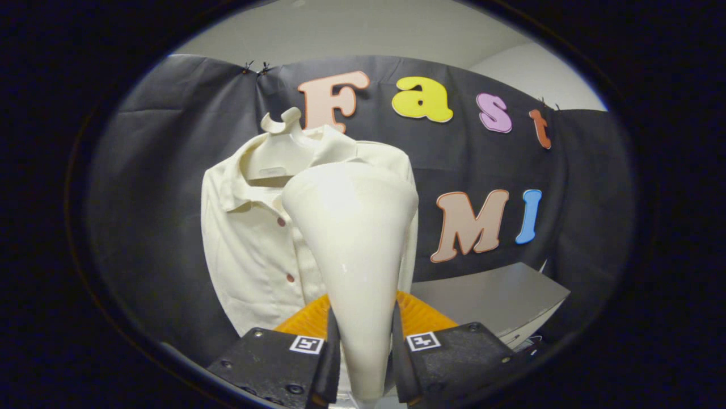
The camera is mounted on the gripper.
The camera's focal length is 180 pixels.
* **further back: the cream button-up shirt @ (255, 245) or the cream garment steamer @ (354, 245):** the cream button-up shirt
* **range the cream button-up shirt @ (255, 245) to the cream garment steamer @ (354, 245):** 0.23 m
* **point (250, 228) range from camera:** 0.24 m
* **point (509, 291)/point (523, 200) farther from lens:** point (523, 200)
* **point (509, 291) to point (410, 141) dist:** 0.65 m
